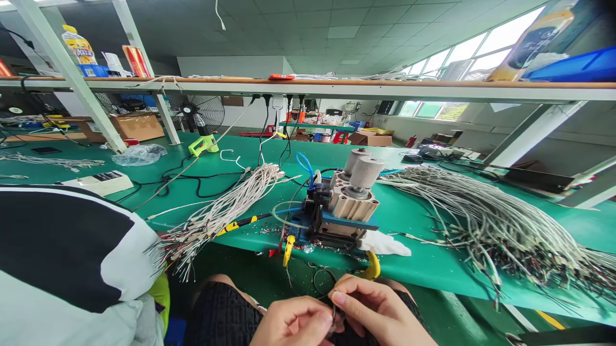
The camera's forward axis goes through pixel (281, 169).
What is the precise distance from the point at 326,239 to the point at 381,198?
359 millimetres

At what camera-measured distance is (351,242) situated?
285 millimetres

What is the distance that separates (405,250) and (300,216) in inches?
8.95

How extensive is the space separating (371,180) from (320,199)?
3.53 inches

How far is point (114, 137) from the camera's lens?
2.536 ft

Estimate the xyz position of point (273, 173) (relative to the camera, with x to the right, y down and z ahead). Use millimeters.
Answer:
(-33, 21, 627)

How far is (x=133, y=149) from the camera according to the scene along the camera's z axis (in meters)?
0.81

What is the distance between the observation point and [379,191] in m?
0.58

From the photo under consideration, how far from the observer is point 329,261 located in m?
0.31

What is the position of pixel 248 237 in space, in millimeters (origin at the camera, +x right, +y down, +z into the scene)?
(-77, 213, 355)

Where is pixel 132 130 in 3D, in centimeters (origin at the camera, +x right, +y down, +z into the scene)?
(-111.4, -40.0, 112.0)

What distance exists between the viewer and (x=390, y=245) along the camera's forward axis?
0.913ft

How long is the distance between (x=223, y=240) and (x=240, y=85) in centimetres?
63.2

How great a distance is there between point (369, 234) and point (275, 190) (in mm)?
340

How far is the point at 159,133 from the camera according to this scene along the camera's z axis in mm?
1391

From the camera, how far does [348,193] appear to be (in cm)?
22.3

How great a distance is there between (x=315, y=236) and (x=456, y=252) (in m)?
0.33

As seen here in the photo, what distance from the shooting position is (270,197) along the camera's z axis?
1.682 feet
